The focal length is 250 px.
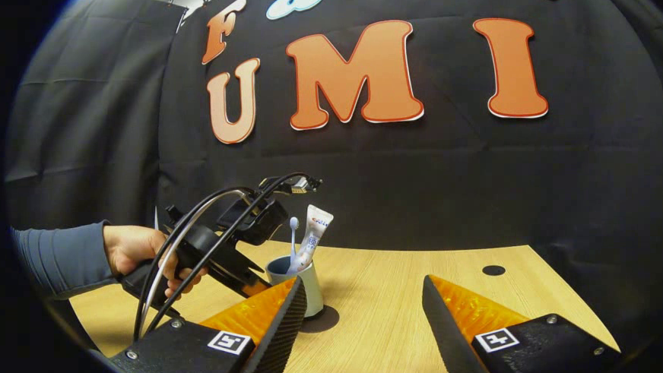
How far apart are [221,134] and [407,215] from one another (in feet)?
2.265

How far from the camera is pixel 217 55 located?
0.760 m

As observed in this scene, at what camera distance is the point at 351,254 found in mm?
630

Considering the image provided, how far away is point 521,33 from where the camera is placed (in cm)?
32.7

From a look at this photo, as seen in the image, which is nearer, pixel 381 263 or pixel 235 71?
pixel 381 263

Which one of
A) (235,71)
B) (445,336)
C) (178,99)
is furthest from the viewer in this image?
(178,99)

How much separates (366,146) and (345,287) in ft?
1.216

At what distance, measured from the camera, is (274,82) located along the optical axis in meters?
0.654

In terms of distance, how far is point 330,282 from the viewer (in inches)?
19.11

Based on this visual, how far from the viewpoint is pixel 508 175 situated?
447 mm

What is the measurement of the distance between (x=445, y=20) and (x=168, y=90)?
1.142m

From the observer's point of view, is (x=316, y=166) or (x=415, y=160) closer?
(x=415, y=160)

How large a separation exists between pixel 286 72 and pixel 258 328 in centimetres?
70.6

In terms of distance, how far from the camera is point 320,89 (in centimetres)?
58.9

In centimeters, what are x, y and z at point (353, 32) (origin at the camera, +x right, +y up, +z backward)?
(4.4, 45.4, -51.2)

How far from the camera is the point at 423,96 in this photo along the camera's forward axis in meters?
0.483

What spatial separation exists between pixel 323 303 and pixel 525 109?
2.049 feet

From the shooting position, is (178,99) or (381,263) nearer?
(381,263)

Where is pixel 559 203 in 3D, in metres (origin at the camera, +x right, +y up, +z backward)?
(0.546, -0.055, -0.394)

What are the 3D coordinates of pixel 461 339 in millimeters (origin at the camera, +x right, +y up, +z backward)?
(49, -72, -69)

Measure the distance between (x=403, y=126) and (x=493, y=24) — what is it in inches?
15.41

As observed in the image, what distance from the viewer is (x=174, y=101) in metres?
0.859

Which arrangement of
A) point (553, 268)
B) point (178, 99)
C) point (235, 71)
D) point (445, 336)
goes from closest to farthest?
point (445, 336)
point (553, 268)
point (235, 71)
point (178, 99)
